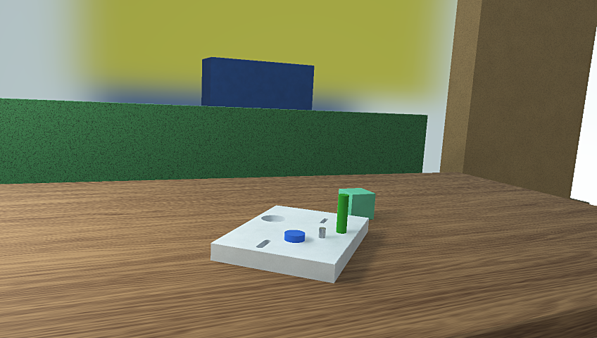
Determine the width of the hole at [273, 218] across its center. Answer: 0.028 m.
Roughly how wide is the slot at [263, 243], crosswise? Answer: 0.007 m.
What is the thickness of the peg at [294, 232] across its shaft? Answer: 0.020 m.
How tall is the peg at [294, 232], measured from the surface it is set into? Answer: 0.007 m.
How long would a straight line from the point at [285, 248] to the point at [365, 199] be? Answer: 0.198 m.
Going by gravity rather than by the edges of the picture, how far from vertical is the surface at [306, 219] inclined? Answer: 90°.
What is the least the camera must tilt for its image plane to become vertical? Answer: 9°.
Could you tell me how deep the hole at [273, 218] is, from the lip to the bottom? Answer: 0.007 m.
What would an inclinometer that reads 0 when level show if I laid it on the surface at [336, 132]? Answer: 90°.
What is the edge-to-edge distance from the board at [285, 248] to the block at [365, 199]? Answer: 0.035 m.
